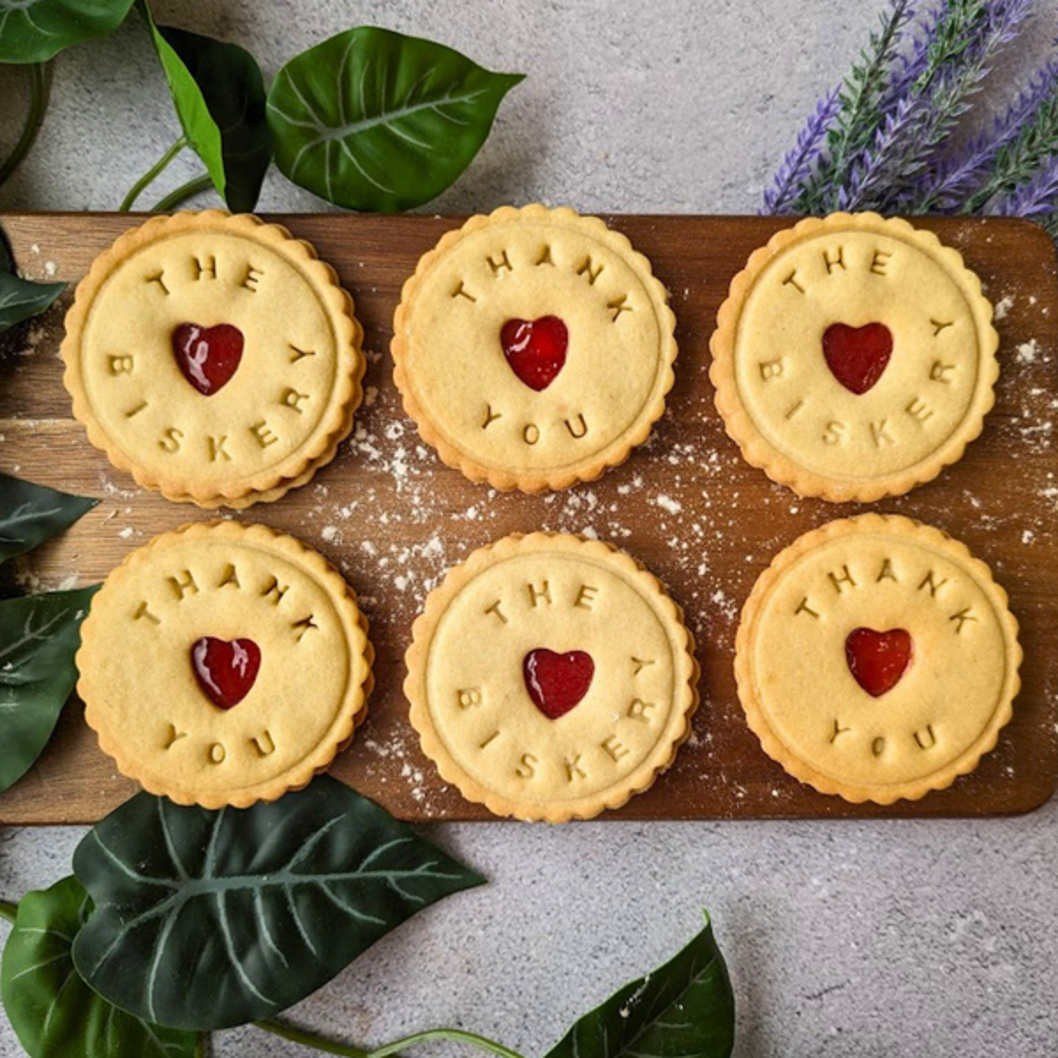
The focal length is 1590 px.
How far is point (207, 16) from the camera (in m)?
0.388
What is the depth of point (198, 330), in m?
0.356
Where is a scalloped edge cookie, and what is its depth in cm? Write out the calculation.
Location: (328, 298)
Edges: (96, 260), (342, 439)
Span in pixels = sqrt((342 - 96)^2 + (439 - 260)^2) = 304 px
True span: about 6.8 cm
Distance from the camera = focal length * true span / span in pixels = 1590 * 6.8 / 304 = 35.6 cm
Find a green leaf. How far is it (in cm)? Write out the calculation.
Location: (247, 900)
Edges: (78, 938), (455, 861)
Span in pixels = sqrt((455 - 78)^2 + (938 - 861)^2) = 385 px
True span: about 8.5 cm
Distance from the camera = focal length * true span / span in pixels = 1590 * 8.5 / 385 = 35.1 cm
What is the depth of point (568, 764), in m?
0.353
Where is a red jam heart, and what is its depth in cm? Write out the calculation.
Location: (226, 669)
Edges: (207, 635), (242, 699)
Span in pixels = sqrt((242 - 207)^2 + (699 - 635)^2) = 73 px
True span: about 1.6 cm
Distance from the camera = focal length * true span / span in pixels = 1590 * 1.6 / 73 = 34.8 cm
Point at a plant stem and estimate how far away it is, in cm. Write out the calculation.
Location: (152, 175)
Edges: (120, 208), (186, 136)
Span in pixels = sqrt((186 - 120)^2 + (208 - 136)^2) = 98 px
True span: about 2.3 cm
Distance from the camera = focal length * true span / span in pixels = 1590 * 2.3 / 98 = 37.3 cm
